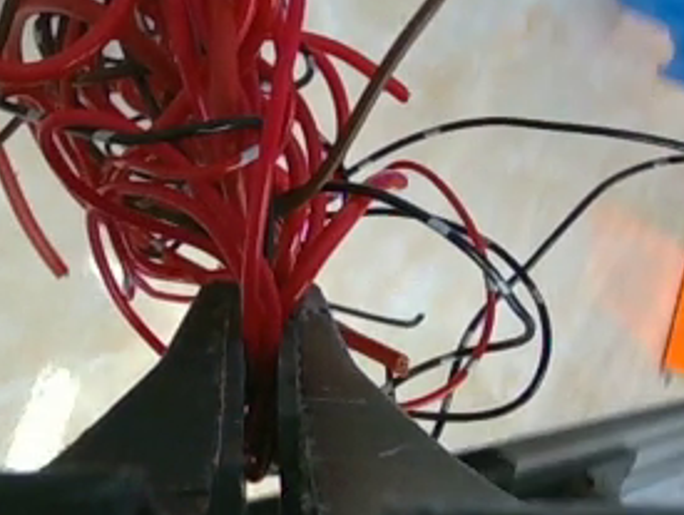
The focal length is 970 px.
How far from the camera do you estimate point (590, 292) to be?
1.724 feet

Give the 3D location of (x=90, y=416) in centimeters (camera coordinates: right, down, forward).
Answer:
(-7.5, 4.7, 29.1)

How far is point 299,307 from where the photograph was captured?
13.1 cm

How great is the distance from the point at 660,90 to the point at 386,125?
19.5cm

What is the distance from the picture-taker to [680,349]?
653mm

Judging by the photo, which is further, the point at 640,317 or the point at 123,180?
the point at 640,317

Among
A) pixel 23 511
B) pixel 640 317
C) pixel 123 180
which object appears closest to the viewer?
pixel 23 511

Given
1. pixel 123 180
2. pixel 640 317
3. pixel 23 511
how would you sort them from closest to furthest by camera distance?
pixel 23 511, pixel 123 180, pixel 640 317

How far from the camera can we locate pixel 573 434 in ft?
2.04

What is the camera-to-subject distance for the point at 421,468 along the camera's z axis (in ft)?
0.28

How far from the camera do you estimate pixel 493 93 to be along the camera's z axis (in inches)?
14.07

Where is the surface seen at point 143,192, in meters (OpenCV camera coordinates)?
(-0.029, -0.009, 0.138)

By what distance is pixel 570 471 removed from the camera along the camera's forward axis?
62.4cm

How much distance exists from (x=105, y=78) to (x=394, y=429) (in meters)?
0.07

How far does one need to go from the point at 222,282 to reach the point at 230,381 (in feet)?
0.13

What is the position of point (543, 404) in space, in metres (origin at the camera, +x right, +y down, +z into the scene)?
(0.111, 0.080, 0.559)

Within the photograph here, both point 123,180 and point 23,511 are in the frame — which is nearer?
point 23,511

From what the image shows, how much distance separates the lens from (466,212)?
1.274 feet

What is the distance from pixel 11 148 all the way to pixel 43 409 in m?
0.09

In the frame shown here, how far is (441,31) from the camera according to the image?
315 mm

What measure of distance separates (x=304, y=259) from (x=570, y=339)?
426 mm

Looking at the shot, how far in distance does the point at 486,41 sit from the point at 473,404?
215 mm

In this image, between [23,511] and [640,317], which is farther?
[640,317]
